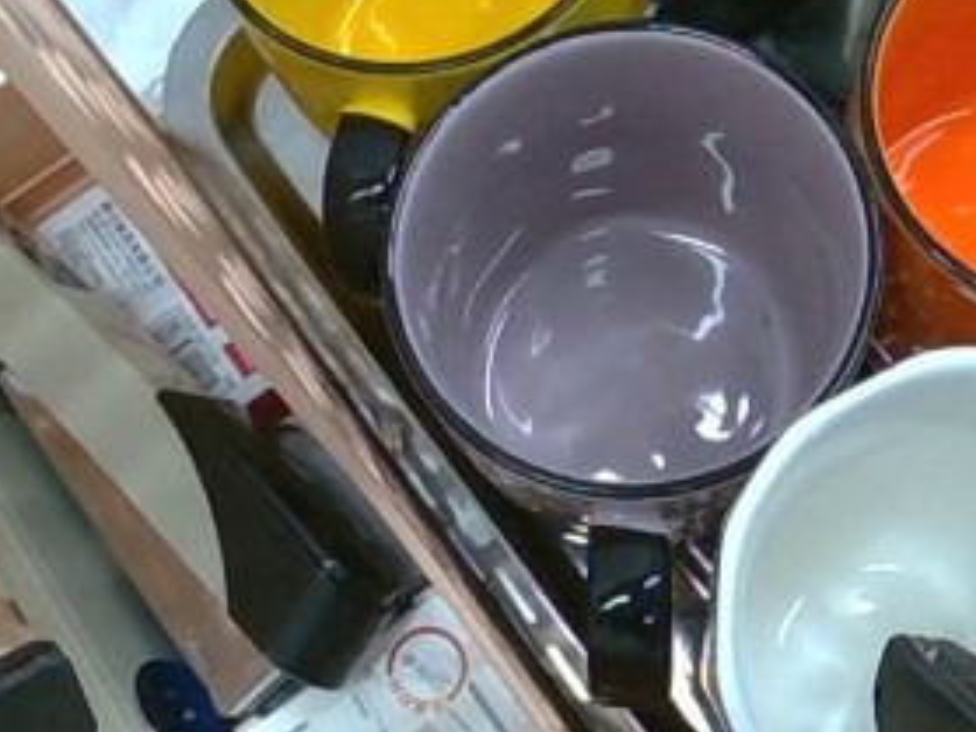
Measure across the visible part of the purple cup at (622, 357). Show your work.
Real size ≈ 8.3 cm
Edges: (466, 448), (872, 213)
Apparent size = √((872 - 466)² + (448 - 213)²) = 469 px
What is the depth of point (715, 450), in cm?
31.2
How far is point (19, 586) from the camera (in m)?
0.285
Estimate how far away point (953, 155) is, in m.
0.323
